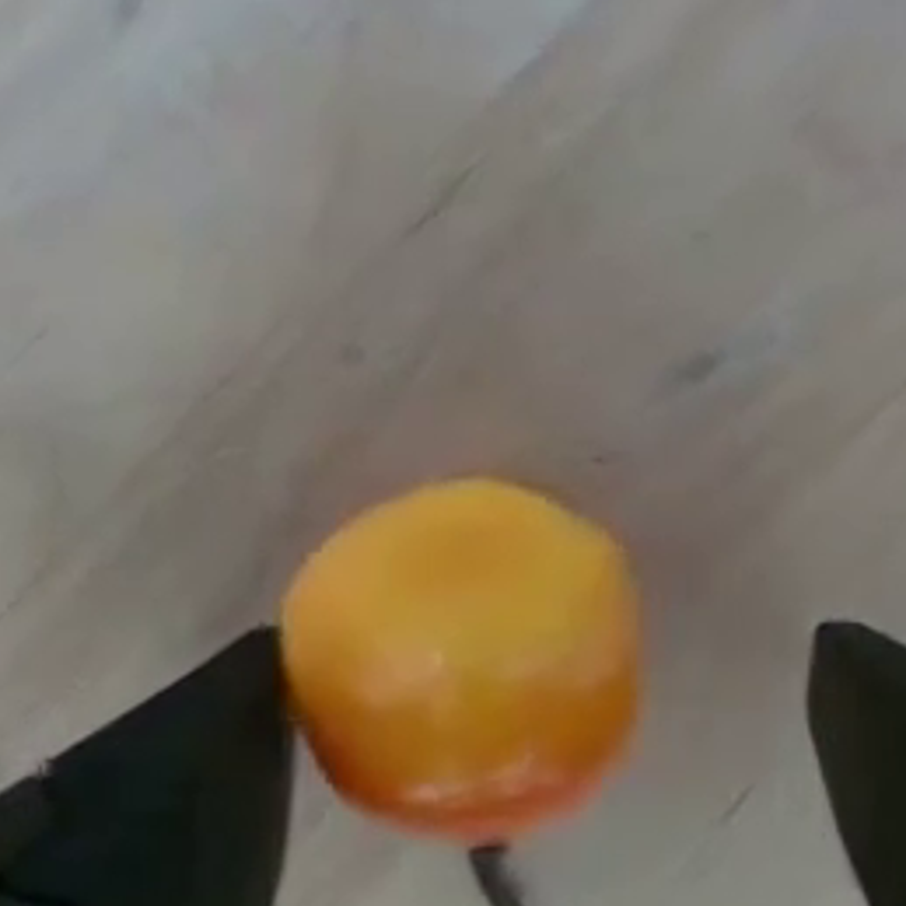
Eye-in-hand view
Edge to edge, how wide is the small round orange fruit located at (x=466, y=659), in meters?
0.032 m
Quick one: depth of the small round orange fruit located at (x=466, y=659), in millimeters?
93 mm
